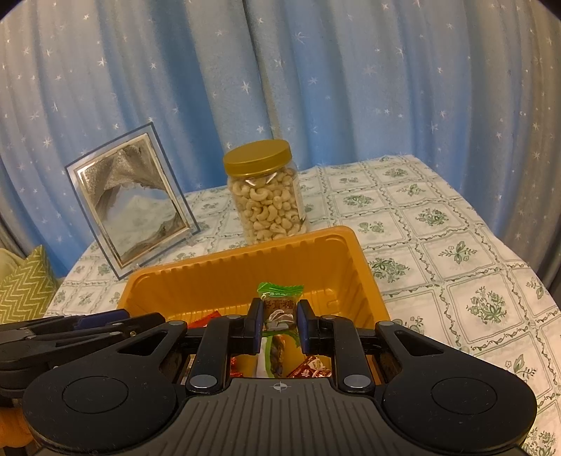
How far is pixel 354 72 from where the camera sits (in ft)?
1.608

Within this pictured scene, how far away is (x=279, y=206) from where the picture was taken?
0.343 metres

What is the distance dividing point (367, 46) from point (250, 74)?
272mm

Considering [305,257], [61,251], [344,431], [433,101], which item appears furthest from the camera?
[61,251]

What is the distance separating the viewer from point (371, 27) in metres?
0.401

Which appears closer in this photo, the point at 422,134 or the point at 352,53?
the point at 352,53

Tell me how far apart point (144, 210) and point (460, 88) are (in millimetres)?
816

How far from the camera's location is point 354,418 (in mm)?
44

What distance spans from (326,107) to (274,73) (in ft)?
0.526

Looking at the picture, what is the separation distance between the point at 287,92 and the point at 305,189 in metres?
0.234

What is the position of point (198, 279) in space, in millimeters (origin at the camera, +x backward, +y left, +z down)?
(-289, 93, 42)

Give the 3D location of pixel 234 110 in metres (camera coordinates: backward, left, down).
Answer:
(-0.526, 0.101, -0.295)

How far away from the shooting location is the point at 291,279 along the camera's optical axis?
28.8cm

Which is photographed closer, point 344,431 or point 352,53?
point 344,431

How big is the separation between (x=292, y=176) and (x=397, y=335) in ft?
0.964

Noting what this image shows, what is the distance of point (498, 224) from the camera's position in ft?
2.055

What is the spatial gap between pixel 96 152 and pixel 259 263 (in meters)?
0.336

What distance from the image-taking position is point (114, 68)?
46.6cm

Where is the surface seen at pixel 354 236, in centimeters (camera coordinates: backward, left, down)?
(-25.4, -7.4, -0.6)

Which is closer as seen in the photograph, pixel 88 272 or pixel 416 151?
pixel 88 272

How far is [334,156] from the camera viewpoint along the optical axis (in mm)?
636

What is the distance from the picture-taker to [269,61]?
0.470 meters

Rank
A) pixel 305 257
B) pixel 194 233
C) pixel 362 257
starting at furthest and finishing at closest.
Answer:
pixel 194 233
pixel 305 257
pixel 362 257
